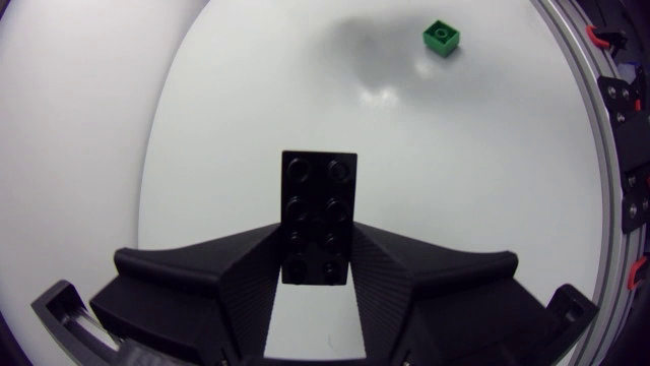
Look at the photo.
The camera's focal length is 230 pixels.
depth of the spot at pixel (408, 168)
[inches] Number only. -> 8.0
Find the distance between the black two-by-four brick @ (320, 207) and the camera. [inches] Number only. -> 3.9
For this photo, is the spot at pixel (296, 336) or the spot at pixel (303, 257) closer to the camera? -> spot at pixel (303, 257)
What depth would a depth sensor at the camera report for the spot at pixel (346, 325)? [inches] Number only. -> 7.6
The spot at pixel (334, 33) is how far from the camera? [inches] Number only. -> 11.2
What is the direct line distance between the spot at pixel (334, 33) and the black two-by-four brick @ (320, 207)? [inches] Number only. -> 10.9
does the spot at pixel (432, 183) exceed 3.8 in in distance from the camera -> yes
